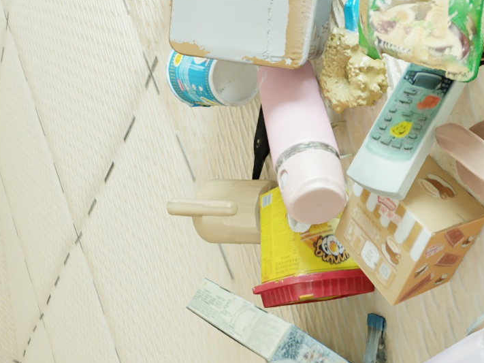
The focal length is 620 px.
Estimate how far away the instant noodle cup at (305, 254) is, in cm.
68.0
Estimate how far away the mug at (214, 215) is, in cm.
76.6
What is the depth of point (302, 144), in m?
0.60
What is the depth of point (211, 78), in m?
0.72
